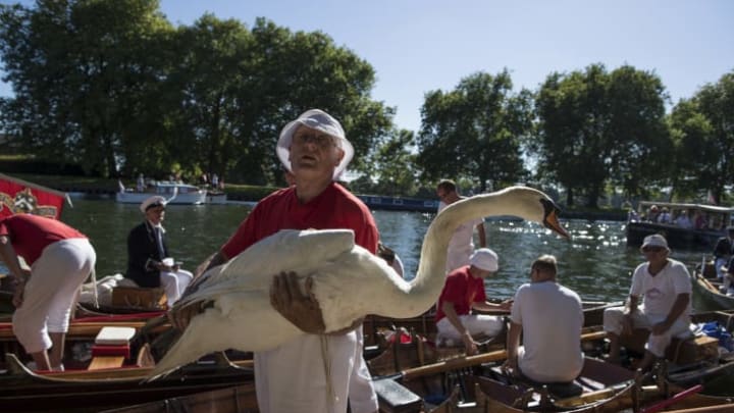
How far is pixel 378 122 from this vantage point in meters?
55.1

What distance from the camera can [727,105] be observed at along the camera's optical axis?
5816 cm

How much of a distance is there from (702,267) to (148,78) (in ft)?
154

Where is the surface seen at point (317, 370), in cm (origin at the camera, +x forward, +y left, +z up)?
(279, 25, -82)

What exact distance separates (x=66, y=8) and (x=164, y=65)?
10019mm

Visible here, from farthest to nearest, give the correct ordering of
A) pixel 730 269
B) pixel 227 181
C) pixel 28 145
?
pixel 227 181 > pixel 28 145 > pixel 730 269

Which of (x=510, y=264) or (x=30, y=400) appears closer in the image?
(x=30, y=400)

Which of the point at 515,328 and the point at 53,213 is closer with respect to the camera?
the point at 515,328

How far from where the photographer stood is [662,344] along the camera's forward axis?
23.1 feet

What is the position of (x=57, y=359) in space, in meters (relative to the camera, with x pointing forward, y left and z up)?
(6.19, 3.44, -1.70)

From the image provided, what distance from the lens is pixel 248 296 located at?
2.62 meters

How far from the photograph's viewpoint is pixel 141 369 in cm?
545

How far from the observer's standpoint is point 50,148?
48.7m

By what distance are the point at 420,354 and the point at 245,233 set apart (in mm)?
4120

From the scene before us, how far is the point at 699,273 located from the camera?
18109 mm

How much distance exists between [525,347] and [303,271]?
373 centimetres

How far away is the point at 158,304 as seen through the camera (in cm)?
909

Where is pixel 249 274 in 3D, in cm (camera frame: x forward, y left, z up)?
(265, 56, -32)

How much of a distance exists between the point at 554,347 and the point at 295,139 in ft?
12.0

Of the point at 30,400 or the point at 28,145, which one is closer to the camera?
the point at 30,400

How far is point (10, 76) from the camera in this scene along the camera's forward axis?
160ft

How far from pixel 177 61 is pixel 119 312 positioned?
4704 centimetres

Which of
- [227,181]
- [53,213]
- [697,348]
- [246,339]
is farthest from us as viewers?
[227,181]
